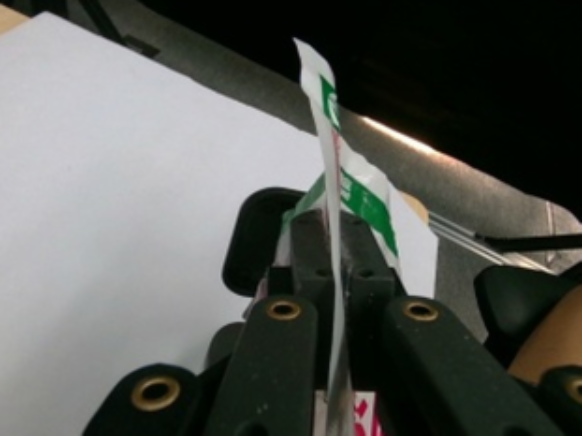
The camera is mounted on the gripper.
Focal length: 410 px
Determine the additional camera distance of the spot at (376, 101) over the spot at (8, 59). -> 99.9 cm
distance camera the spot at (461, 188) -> 157.3 cm
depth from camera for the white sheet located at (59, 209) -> 33.1 cm
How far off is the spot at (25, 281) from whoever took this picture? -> 29.1 cm
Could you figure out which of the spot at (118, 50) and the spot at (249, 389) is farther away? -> the spot at (118, 50)
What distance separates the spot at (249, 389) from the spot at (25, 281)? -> 30.0 cm
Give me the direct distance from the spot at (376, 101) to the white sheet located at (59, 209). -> 124.0 cm
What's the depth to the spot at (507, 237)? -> 149.5 cm
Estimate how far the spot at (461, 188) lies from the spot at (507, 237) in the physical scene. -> 24.2 cm
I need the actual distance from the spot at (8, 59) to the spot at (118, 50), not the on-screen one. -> 10.8 cm
